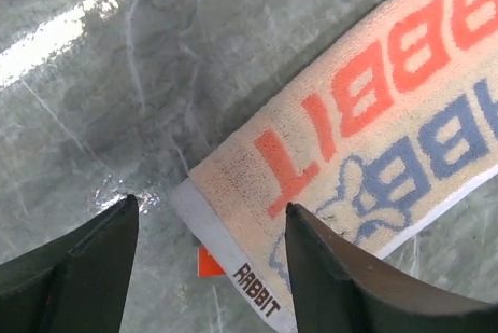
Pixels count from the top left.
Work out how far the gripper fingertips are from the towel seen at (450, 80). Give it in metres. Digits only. 0.161
